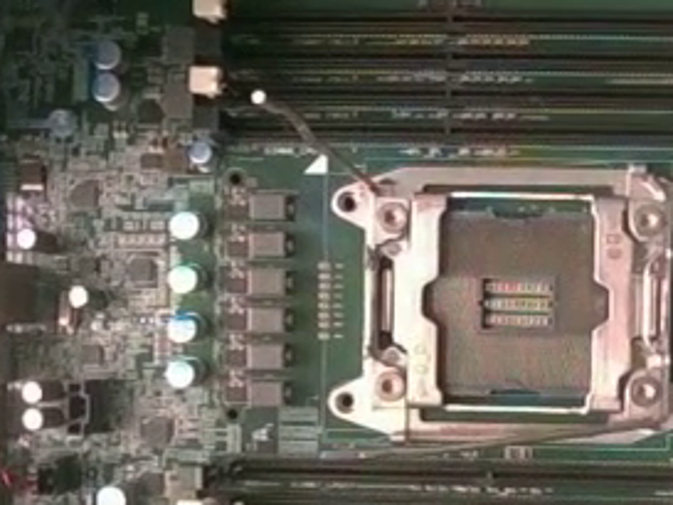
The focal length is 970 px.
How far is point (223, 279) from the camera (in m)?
0.276
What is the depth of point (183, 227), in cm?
26.9
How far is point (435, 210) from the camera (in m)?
0.267
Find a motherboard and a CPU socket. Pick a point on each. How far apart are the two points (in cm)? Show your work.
Motherboard: at (432, 306), depth ≈ 27.1 cm
CPU socket: at (516, 279), depth ≈ 27.0 cm
Gap in the image plane ≈ 2.4 cm
Depth gap = 27.1 − 27.0 = 0.1 cm
Distance = √(gap in the image plane² + depth gap²) = √(2.4² + 0.1²) = 2.4 cm
